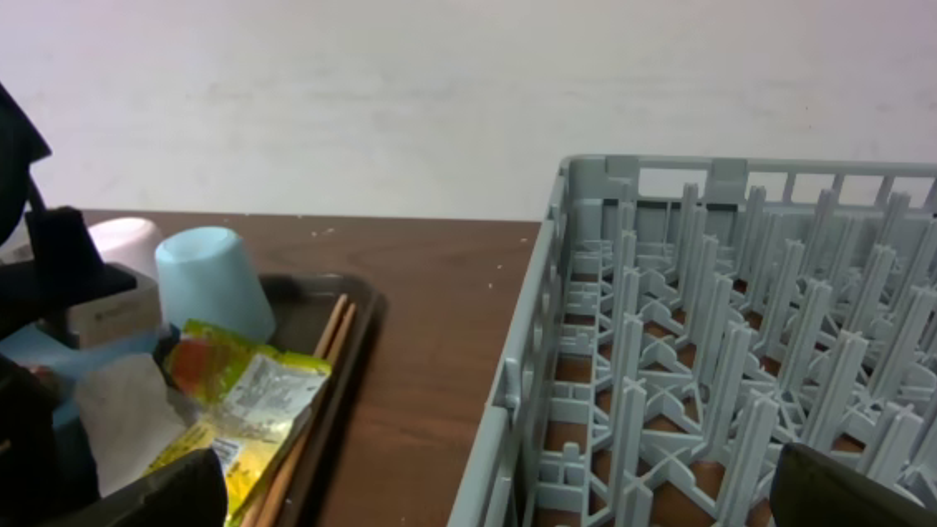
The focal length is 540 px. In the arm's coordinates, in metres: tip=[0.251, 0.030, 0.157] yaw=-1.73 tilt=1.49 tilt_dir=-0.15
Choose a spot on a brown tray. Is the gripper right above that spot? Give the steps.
Brown tray: at (302, 295)
Going straight down, the gripper lands: below the image
Gap right in the image: about -0.184 m
Gap up in the image: about 0.345 m
Image right, in the arm's axes = (cos(yaw), sin(yaw)) = (cos(-1.73), sin(-1.73)) = (-0.159, -0.987)
Image up, in the arm's axes = (-sin(yaw), cos(yaw)) = (0.987, -0.159)
Move = gap right * image right + gap up * image up = -0.184 * (-0.159, -0.987) + 0.345 * (0.987, -0.159) = (0.370, 0.127) m
Target = tip + move = (0.251, 0.030) + (0.370, 0.127) = (0.621, 0.157) m
Distance to move = sqrt(0.370^2 + 0.127^2) = 0.391 m
Lined up (within 0.02 m)? 0.391 >= 0.02, so no
